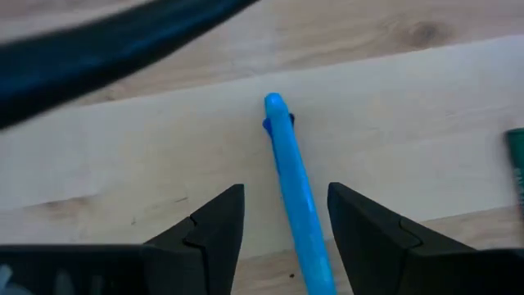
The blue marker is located 1.5 cm from the end effector's fingertips.
